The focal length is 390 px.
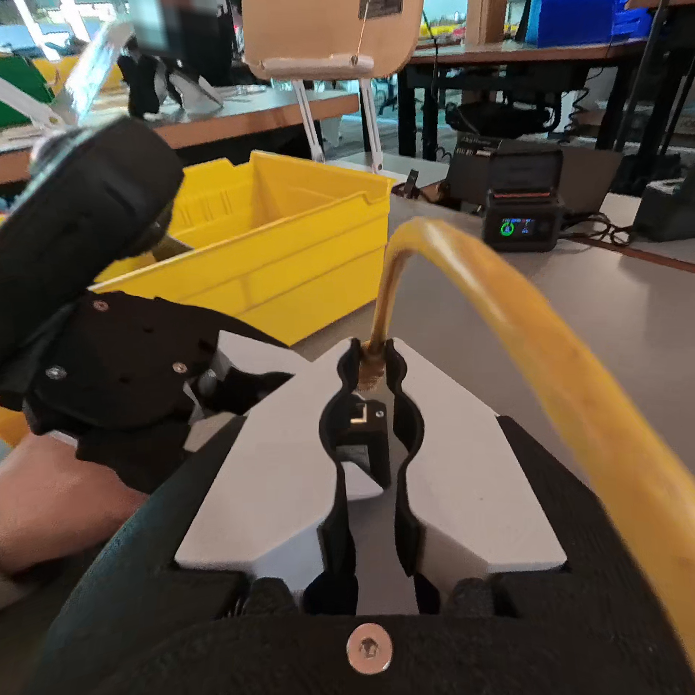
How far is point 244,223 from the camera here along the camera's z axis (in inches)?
18.09

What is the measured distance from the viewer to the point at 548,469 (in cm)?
7.7

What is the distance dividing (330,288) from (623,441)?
29.4 cm

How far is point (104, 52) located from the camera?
660 millimetres

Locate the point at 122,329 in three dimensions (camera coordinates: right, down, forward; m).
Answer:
(-0.094, -0.007, 0.174)

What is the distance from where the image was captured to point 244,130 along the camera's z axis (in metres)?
0.713

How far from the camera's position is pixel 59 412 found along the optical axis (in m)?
0.143

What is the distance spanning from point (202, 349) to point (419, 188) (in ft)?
1.818

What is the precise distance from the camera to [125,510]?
0.561 ft

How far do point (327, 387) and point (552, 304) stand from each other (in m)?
0.301

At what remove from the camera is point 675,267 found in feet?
1.208

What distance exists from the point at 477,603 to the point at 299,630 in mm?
26

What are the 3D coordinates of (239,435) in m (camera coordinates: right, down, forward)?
(-0.024, 0.021, 0.091)

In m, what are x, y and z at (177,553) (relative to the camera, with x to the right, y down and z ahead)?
(-0.028, 0.035, 0.065)

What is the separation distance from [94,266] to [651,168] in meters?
2.201

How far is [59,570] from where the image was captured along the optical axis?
0.198 metres

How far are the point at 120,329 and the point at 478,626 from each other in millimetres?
174

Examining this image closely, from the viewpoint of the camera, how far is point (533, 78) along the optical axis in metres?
1.577
